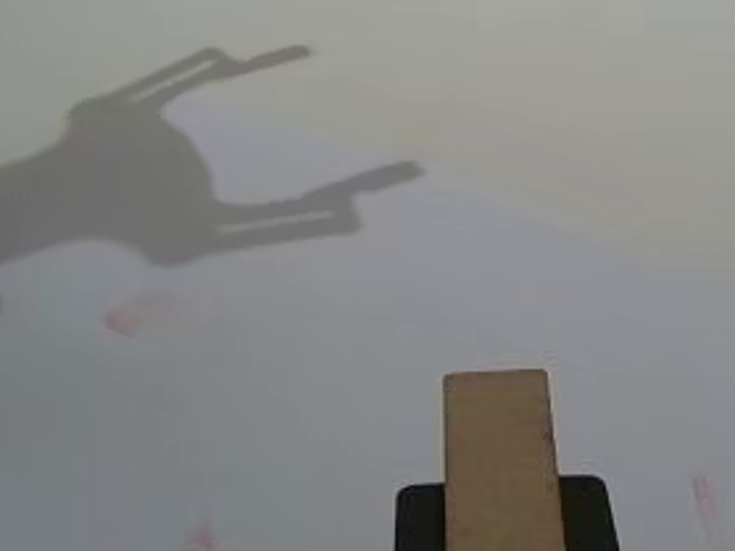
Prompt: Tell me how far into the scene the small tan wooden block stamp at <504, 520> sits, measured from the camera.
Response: 16.0 centimetres

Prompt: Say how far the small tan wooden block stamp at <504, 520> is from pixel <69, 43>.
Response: 31.9 centimetres

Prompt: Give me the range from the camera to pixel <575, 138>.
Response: 35.1 centimetres

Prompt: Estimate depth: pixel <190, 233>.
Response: 32.5 centimetres

